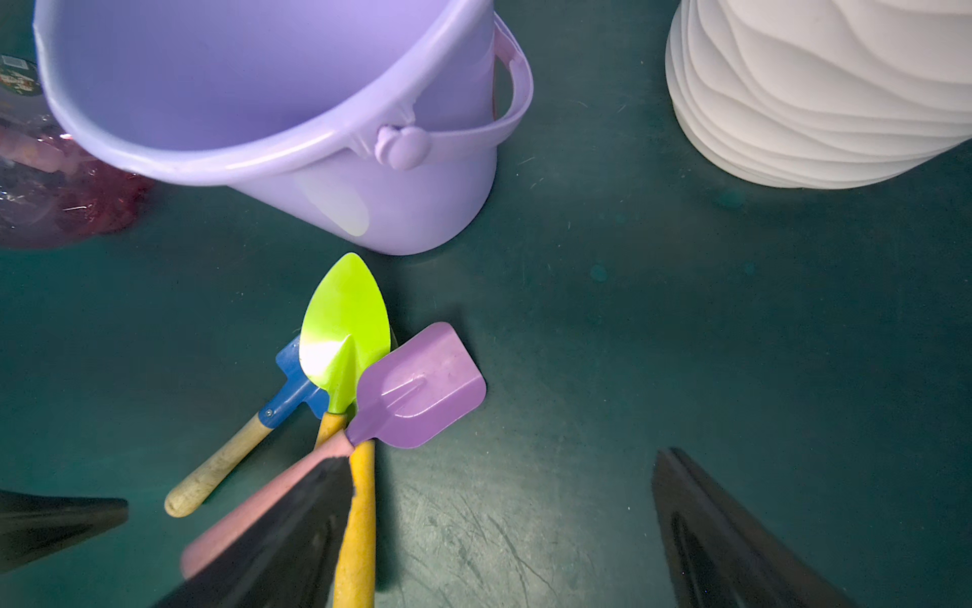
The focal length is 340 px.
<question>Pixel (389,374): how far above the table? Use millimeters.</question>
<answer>16 mm</answer>
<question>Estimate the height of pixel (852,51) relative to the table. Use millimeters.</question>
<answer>130 mm</answer>
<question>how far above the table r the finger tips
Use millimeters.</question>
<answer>165 mm</answer>
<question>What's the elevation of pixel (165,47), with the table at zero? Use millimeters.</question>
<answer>142 mm</answer>
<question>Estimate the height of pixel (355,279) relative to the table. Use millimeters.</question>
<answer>34 mm</answer>
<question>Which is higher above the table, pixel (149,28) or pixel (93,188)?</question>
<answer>pixel (149,28)</answer>
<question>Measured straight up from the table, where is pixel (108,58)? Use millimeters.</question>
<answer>162 mm</answer>
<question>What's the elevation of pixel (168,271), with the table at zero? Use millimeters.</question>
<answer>0 mm</answer>
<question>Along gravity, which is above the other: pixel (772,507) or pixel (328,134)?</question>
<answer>pixel (328,134)</answer>
